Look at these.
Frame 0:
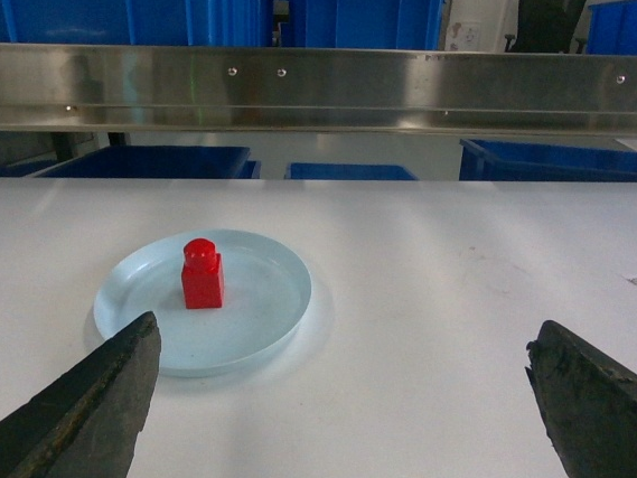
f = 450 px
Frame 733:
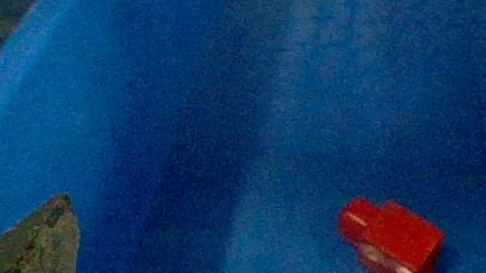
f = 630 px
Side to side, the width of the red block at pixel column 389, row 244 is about 6.1 cm.
